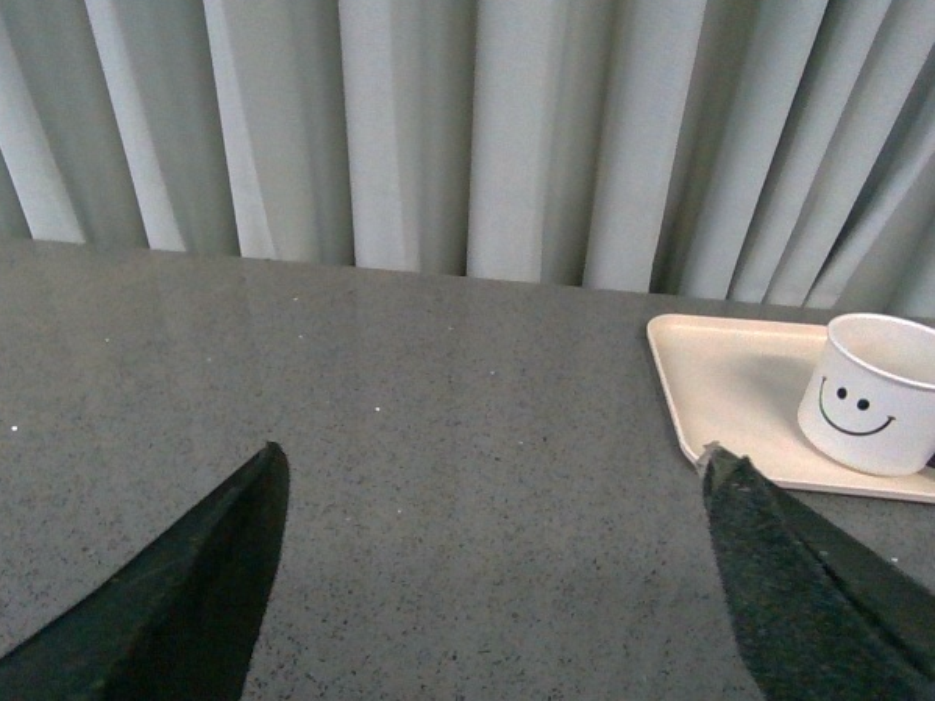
To be level with the mug at (867,408), the gripper must still advance 25.6 cm.
Seen from the wrist camera, the mug at (867,408) is offset from the fingertips by 28.1 cm to the right.
